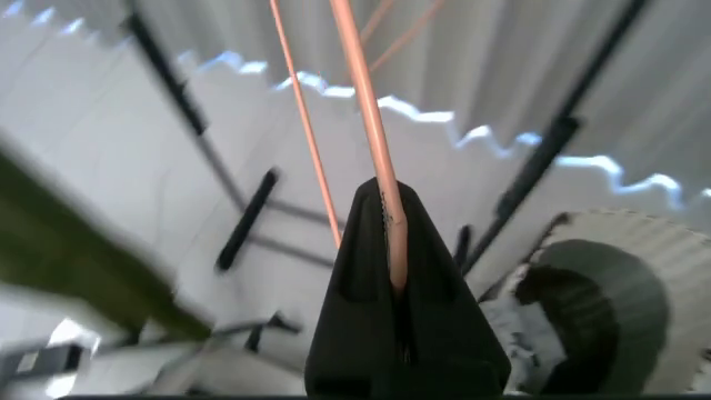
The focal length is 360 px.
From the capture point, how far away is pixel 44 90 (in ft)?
5.286

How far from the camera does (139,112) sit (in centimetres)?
152.9

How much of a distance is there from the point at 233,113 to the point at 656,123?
150.2 cm

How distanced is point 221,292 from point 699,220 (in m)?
1.629

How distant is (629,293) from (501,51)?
0.755 metres

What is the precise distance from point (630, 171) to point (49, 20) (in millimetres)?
2768

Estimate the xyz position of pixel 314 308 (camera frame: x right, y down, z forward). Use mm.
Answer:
(-116, 329, 1100)

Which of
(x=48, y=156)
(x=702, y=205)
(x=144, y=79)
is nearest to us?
(x=702, y=205)

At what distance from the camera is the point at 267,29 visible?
54.15 inches

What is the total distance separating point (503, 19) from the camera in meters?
1.010

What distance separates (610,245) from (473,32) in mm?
717

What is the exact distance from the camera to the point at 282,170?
136.7cm

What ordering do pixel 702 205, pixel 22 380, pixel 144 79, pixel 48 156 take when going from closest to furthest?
1. pixel 22 380
2. pixel 702 205
3. pixel 48 156
4. pixel 144 79

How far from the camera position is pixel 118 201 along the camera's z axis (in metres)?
1.315

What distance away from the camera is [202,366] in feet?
2.444

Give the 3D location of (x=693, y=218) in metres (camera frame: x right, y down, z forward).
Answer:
(1.180, 0.061, 1.228)

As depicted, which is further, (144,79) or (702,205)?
(144,79)

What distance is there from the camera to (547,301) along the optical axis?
1040 mm

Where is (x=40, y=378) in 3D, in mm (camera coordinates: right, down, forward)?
(-880, 500, 1000)

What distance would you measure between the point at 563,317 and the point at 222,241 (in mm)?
1087

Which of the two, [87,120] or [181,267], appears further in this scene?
[87,120]

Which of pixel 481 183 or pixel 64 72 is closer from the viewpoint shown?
pixel 481 183

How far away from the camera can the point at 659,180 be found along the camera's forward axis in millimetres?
1264
